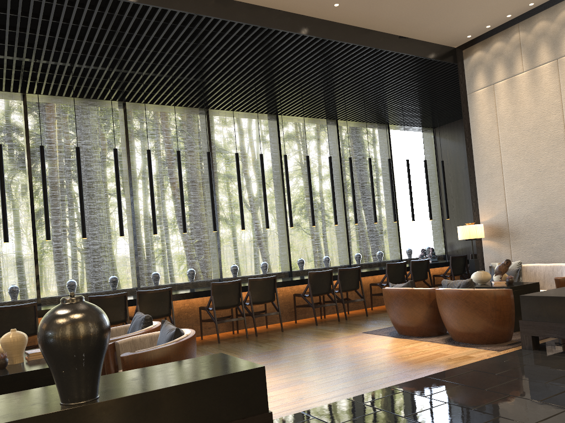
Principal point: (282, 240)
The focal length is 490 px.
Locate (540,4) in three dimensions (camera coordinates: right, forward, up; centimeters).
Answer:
(349, 660, 319)

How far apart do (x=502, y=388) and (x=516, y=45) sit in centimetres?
544

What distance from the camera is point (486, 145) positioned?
7464mm

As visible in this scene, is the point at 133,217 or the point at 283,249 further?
the point at 283,249

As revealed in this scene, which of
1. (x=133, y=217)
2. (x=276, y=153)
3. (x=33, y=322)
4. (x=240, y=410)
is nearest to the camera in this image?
(x=240, y=410)

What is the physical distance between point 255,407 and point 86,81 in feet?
22.8

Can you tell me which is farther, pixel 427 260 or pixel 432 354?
pixel 427 260

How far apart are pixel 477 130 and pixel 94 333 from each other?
6991mm

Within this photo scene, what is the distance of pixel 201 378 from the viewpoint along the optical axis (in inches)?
96.3

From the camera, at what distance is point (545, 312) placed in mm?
4470

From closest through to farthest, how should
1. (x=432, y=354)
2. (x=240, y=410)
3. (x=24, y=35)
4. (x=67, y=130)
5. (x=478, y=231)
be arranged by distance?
(x=240, y=410), (x=432, y=354), (x=24, y=35), (x=478, y=231), (x=67, y=130)

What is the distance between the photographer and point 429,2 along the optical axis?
6272 millimetres

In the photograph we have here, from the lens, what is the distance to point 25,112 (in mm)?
7465

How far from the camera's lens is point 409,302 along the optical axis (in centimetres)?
569

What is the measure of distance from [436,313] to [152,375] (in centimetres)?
394

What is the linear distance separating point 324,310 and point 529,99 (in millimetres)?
4386

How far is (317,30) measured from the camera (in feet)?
21.0

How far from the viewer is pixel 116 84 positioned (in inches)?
317

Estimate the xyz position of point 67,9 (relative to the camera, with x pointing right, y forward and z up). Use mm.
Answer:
(-2490, 5659, 2678)

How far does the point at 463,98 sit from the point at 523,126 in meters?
1.17

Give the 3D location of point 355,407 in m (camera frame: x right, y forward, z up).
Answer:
(0.50, 3.38, -1.16)

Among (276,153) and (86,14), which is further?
(276,153)

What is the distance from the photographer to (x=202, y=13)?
5.58 metres
